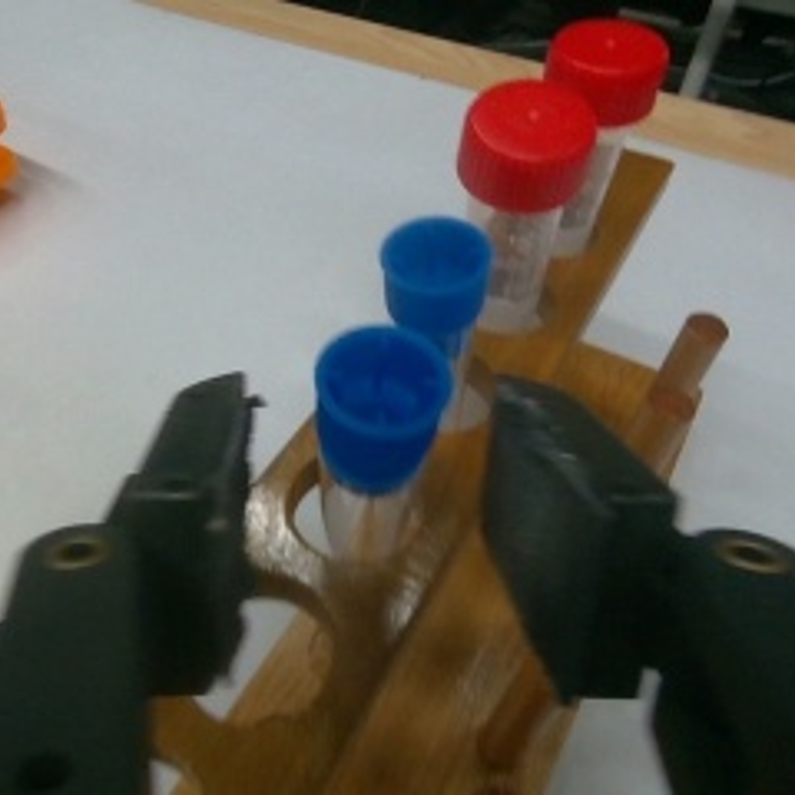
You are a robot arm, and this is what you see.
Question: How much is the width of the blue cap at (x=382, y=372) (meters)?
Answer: Roughly 0.012 meters.

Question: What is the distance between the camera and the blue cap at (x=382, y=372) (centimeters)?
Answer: Roughly 7.6 centimeters.

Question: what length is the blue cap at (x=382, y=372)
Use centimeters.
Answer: Roughly 1.8 centimeters.

